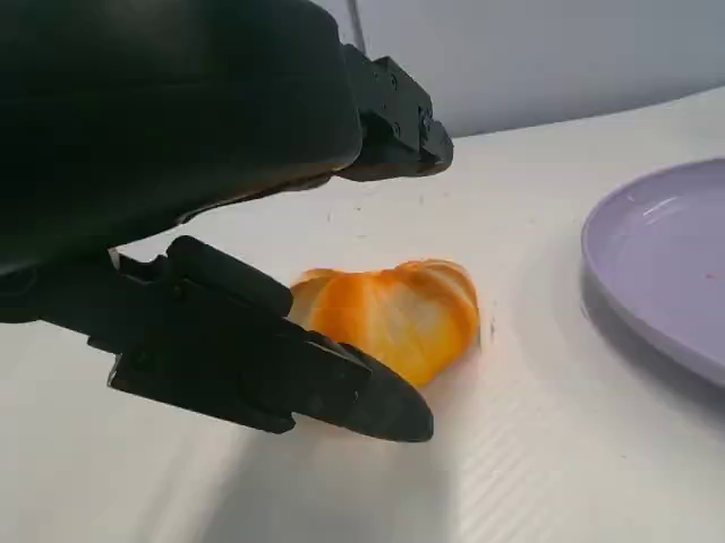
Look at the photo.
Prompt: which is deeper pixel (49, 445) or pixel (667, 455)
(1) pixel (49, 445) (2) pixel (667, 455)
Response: 1

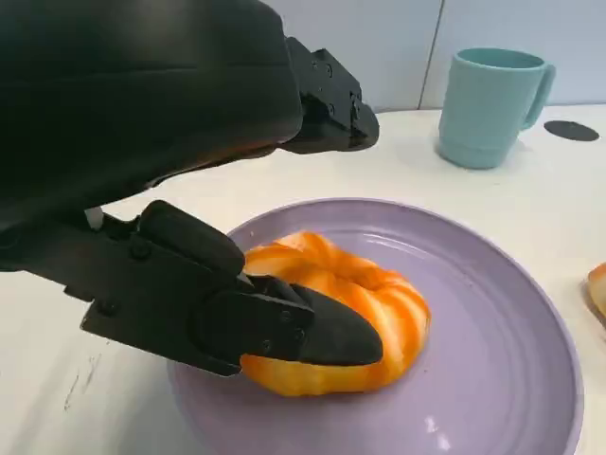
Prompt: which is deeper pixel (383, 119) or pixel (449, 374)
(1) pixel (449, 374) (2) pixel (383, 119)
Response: 2

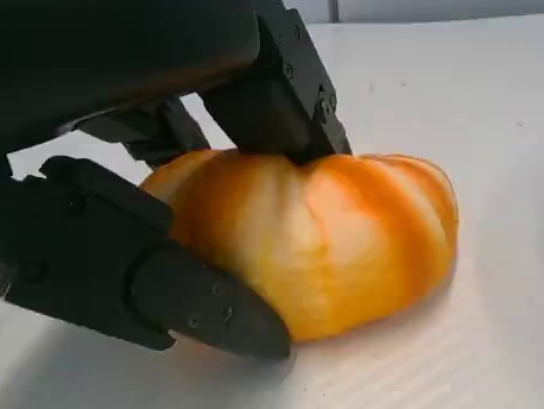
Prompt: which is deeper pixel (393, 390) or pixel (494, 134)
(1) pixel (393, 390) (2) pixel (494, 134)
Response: 2

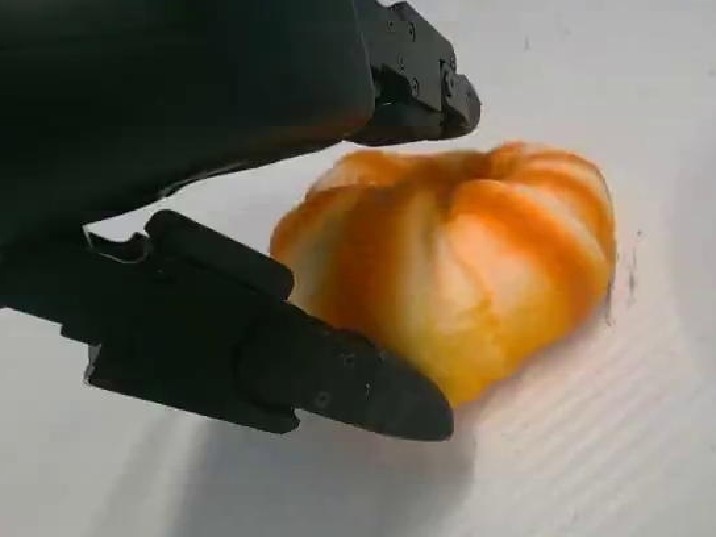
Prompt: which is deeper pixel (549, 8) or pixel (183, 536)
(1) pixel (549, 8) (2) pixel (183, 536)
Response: 1

